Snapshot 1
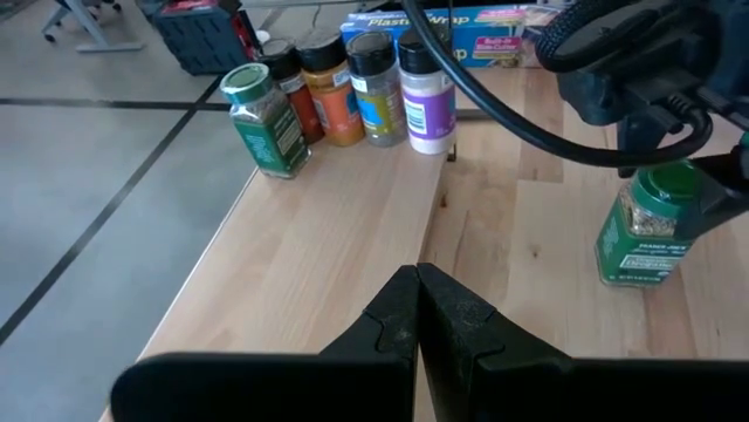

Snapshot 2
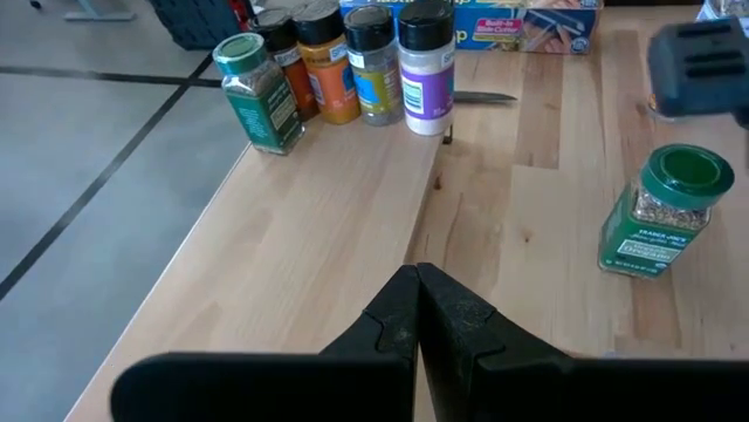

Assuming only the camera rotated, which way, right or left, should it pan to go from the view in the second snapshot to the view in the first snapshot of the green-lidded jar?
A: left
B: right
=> B
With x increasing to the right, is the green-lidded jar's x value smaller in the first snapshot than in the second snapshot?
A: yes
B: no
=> A
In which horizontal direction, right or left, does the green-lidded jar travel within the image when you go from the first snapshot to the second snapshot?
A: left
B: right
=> B
